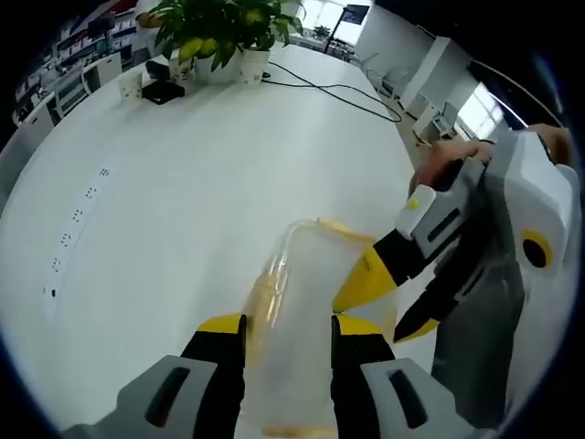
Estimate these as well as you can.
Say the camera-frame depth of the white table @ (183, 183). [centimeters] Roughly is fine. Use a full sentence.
The camera sees the white table @ (183, 183) at a depth of 22 centimetres.
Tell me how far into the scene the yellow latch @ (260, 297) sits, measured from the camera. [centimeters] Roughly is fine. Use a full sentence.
Along the camera's viewing axis, the yellow latch @ (260, 297) is 19 centimetres out.
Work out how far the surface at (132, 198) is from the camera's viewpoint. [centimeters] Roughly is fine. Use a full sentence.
Along the camera's viewing axis, the surface at (132, 198) is 19 centimetres out.
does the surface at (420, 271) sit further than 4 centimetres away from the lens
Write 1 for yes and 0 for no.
1
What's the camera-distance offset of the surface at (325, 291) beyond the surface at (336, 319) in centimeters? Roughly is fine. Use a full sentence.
Along the depth axis, the surface at (325, 291) lies beyond the surface at (336, 319) by 11 centimetres.
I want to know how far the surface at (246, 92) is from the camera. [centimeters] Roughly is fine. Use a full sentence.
From the lens, the surface at (246, 92) is about 38 centimetres away.
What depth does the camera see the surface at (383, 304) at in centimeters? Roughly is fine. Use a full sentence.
In camera coordinates, the surface at (383, 304) has a depth of 22 centimetres.
